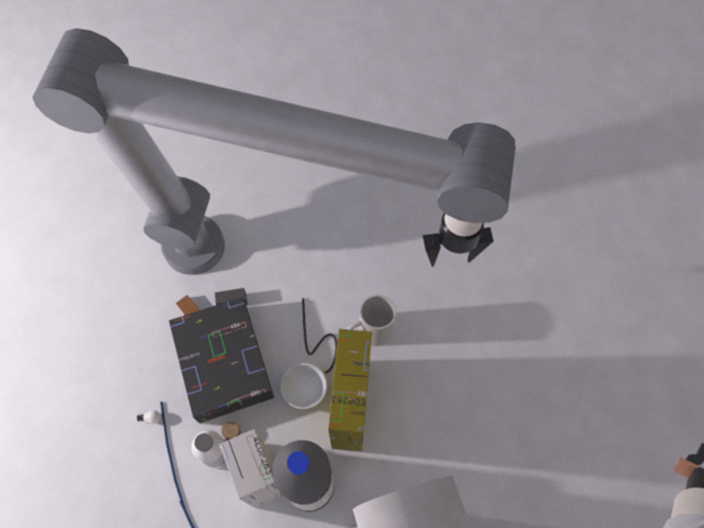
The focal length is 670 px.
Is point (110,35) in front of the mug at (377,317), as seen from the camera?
No
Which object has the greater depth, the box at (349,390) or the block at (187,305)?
The block
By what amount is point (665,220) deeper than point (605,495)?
0.23 meters
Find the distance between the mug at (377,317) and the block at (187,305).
0.38 meters
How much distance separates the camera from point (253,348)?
1.26 meters
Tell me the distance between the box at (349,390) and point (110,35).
1.13 meters
